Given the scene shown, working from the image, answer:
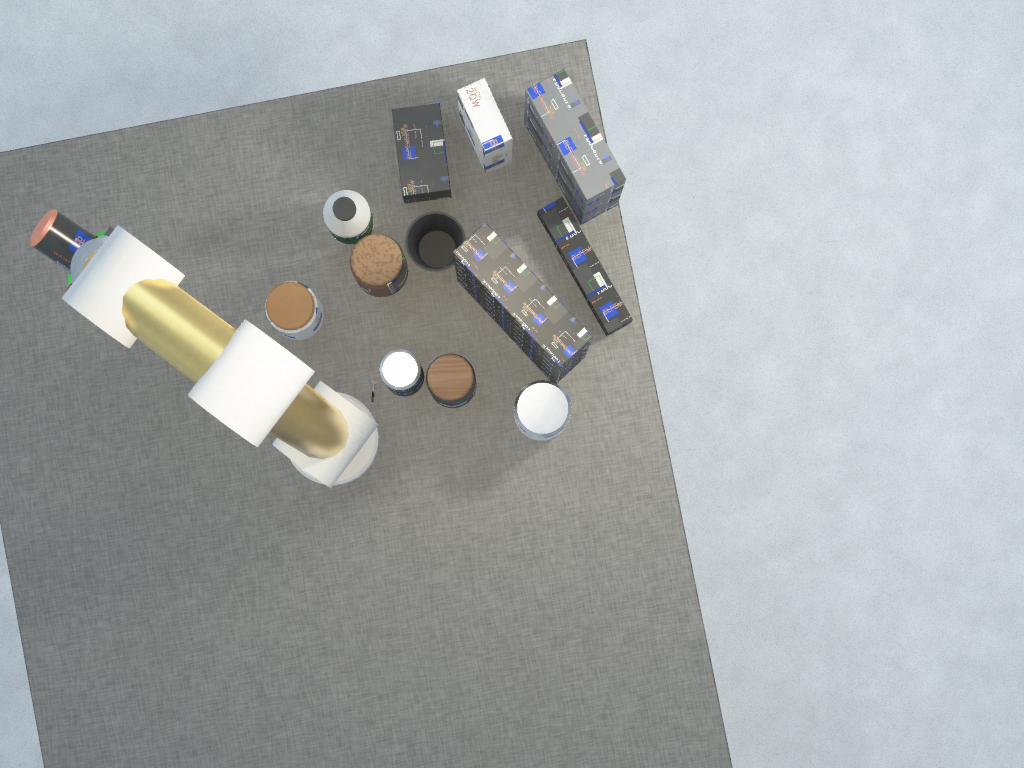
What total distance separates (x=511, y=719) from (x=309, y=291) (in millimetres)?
629

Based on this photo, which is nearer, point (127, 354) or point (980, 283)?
point (127, 354)

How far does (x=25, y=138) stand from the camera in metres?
3.86

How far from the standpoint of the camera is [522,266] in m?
2.78

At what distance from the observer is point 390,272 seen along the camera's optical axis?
2.96 metres

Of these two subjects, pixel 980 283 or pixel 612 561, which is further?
pixel 980 283

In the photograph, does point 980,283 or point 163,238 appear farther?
point 980,283

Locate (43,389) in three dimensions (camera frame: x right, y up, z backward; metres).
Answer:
(-0.629, -0.007, -3.077)

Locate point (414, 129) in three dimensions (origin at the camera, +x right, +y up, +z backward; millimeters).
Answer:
(-129, 337, -3036)

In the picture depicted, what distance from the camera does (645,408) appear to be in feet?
10.10

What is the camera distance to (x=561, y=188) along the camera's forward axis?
3085 millimetres

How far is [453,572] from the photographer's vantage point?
3.06 metres

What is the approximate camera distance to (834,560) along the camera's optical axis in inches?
150.08

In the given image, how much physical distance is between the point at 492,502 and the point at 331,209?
0.45 metres

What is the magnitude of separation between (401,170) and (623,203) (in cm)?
88.7

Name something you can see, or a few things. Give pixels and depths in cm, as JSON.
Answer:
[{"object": "jar", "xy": [294, 310], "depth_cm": 295.6}]

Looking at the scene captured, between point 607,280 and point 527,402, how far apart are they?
0.684 ft

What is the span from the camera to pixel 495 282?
277.9cm
